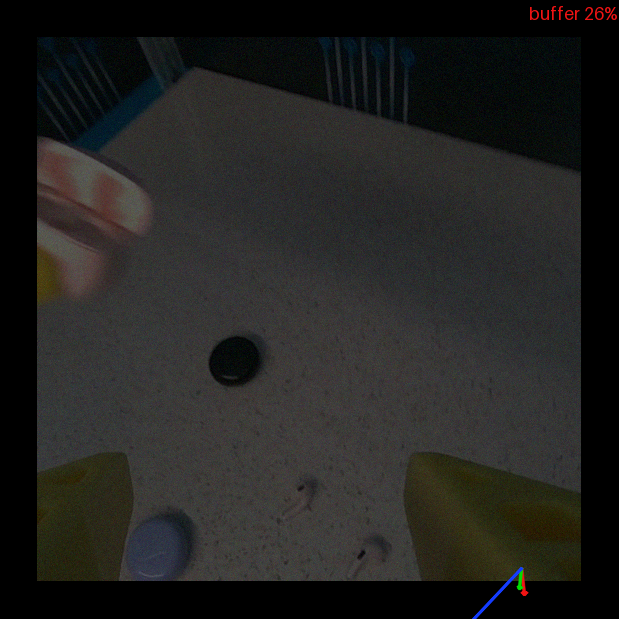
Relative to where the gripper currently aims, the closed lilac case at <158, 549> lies 8.1 centimeters to the left and 26.9 centimeters down.
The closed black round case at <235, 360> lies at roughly 44.6 centimeters from the camera.
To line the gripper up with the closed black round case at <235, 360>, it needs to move 2.6 centimeters to the left.
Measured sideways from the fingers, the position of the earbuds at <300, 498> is 3.0 centimeters to the right.
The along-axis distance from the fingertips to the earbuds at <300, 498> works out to 20.0 centimeters.
